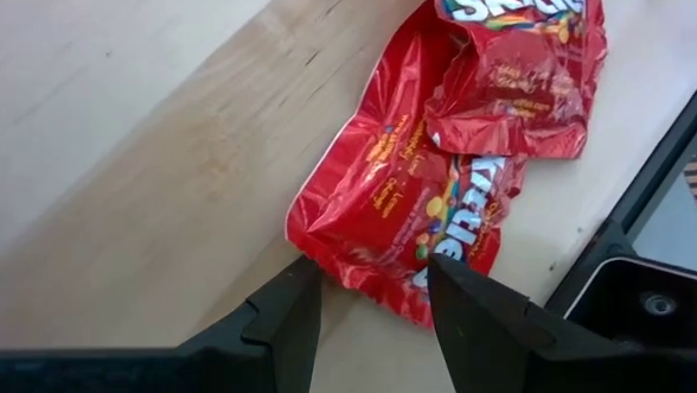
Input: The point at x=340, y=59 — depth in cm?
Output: The depth is 10.8 centimetres.
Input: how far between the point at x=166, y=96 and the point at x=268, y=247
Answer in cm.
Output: 4.6 centimetres
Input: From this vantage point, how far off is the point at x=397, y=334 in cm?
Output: Its depth is about 12.2 centimetres.
